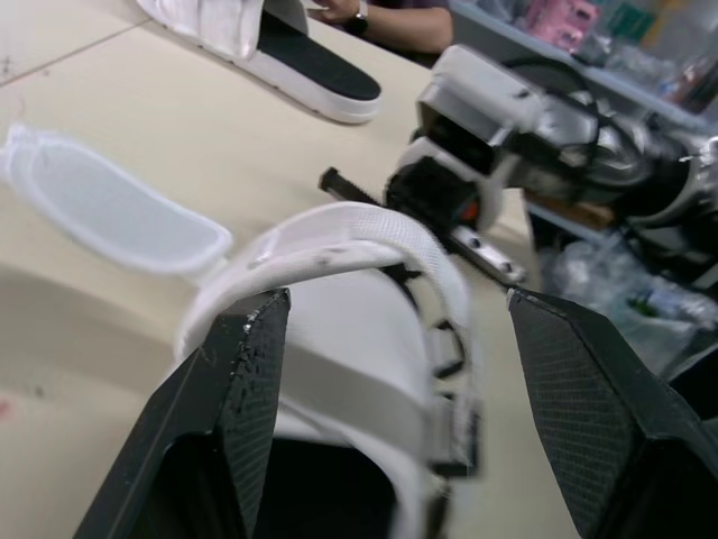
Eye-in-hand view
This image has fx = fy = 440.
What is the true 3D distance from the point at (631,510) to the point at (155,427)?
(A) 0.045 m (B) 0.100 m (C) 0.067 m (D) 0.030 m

C

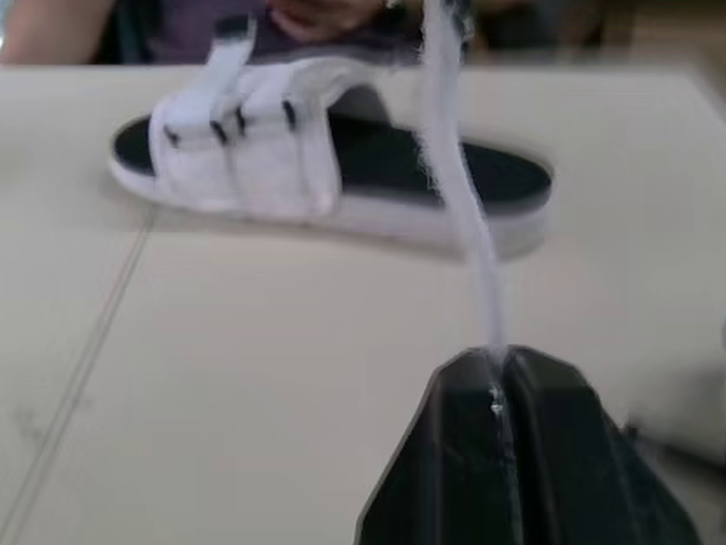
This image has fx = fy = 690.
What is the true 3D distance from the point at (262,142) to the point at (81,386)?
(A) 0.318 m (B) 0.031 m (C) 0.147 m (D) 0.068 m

C

